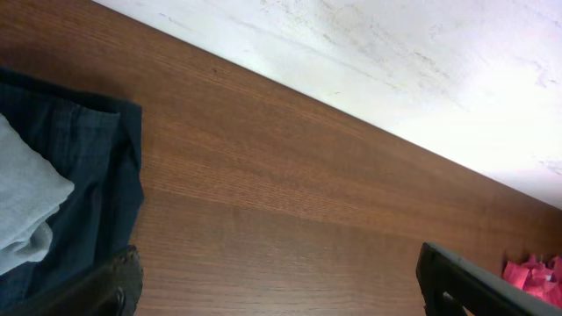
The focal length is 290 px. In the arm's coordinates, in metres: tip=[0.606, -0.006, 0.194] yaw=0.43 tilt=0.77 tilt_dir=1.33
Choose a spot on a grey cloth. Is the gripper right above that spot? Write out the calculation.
Grey cloth: at (36, 189)
Where the gripper would land: (170, 215)
Error right in the picture ≈ -0.086 m
Error up in the picture ≈ 0.023 m
Picture right, in the arm's axes = (cos(yaw), sin(yaw)) = (cos(0.43), sin(0.43)) = (0.909, 0.417)
Picture up, in the arm's axes = (-sin(yaw), cos(yaw)) = (-0.417, 0.909)
Move = error right × picture right + error up × picture up = -0.086 × (0.909, 0.417) + 0.023 × (-0.417, 0.909) = (-0.088, -0.015) m
Goal = tip + move = (0.606, -0.006) + (-0.088, -0.015) = (0.518, -0.021) m
Distance to move = √((-0.088)² + (-0.015)²) = 0.089 m
Lined up (within 0.02 m)? 0.089 ≥ 0.02, so no
